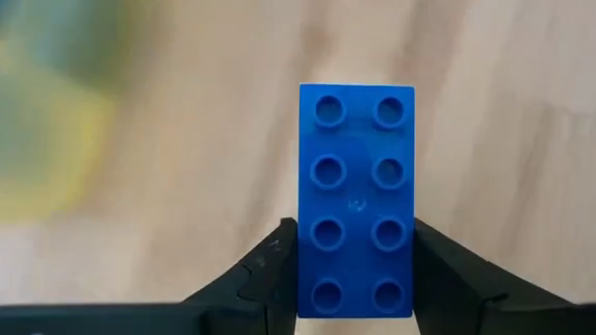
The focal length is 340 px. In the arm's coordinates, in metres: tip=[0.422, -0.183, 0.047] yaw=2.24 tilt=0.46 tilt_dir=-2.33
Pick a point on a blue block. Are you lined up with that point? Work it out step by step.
Blue block: pixel (355, 199)
Going straight down, the gripper lands at: (349, 239)
Error right in the picture ~ 0.001 m
Error up in the picture ~ 0.012 m
Picture right, in the arm's axes = (cos(yaw), sin(yaw)) = (cos(2.24), sin(2.24)) = (-0.620, 0.784)
Picture up, in the arm's axes = (-sin(yaw), cos(yaw)) = (-0.784, -0.620)
Move = error right * picture right + error up * picture up = 0.001 * (-0.620, 0.784) + 0.012 * (-0.784, -0.620) = (-0.010, -0.007) m
New position = tip + move = (0.422, -0.183) + (-0.010, -0.007) = (0.412, -0.190) m
Distance to move = sqrt((-0.010)**2 + (-0.007)**2) = 0.012 m
Lined up (within 0.02 m)? 0.012 < 0.02, so yes
